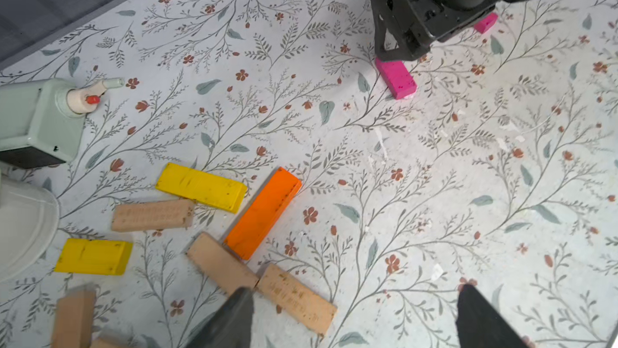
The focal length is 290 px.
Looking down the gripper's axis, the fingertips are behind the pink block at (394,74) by 0.29 m.
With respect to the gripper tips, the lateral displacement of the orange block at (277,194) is 0.08 m to the left.
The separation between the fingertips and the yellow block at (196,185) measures 0.27 m.
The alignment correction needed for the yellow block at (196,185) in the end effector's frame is 0.16 m to the left and 0.10 m down.
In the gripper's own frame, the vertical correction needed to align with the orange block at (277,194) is 0.10 m down.
